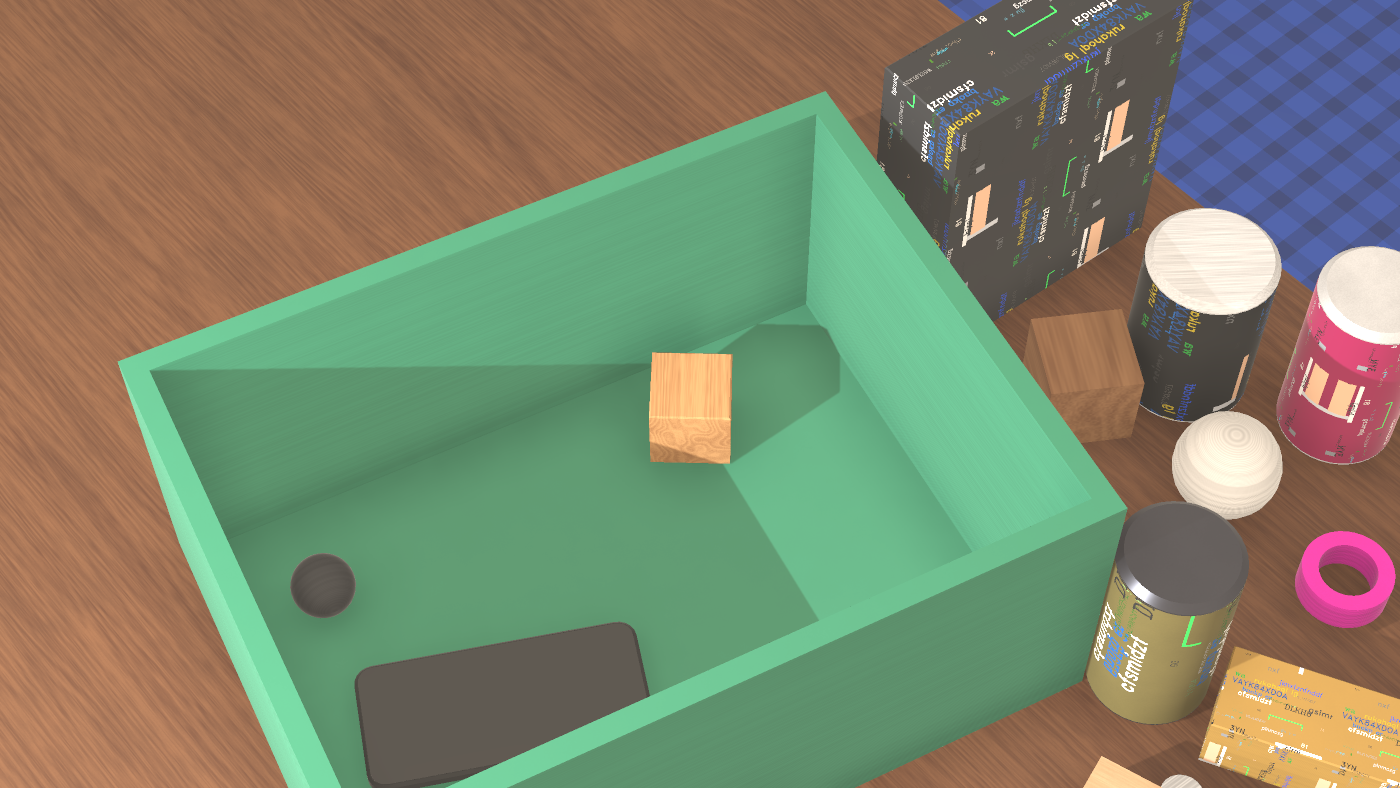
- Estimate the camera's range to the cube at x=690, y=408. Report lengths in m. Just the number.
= 1.32
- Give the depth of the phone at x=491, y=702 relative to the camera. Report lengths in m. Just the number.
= 1.26
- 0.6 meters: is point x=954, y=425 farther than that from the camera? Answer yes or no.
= Yes
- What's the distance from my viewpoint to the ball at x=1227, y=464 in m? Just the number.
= 1.29
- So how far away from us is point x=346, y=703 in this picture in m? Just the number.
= 1.26
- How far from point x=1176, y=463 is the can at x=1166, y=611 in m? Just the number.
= 0.17
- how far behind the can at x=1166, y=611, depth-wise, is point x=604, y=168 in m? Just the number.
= 0.32
